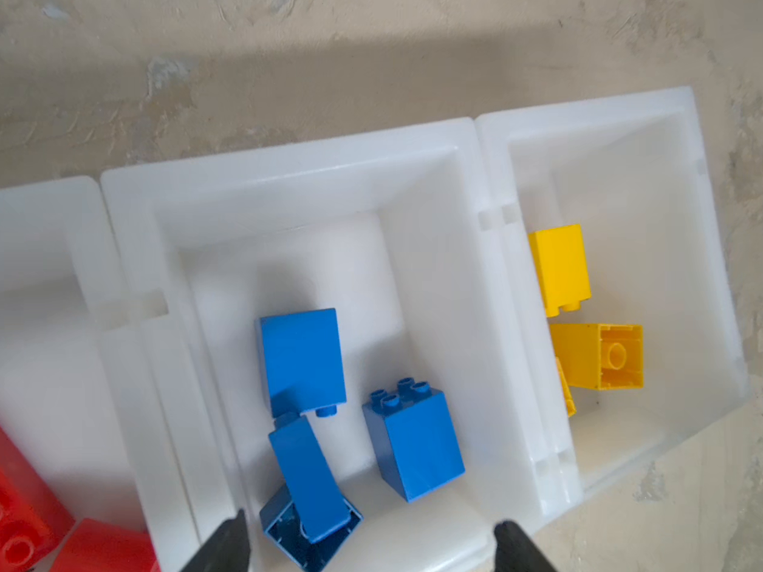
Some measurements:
### To move the view from the square yellow brick at [557, 245] over to the blue lego at [407, 417], should the frame pan right or left?
left

### Cropping steadily from the left border, which object starts losing pixels first: the blue lego at [407, 417] or the square yellow brick at [557, 245]?
the blue lego

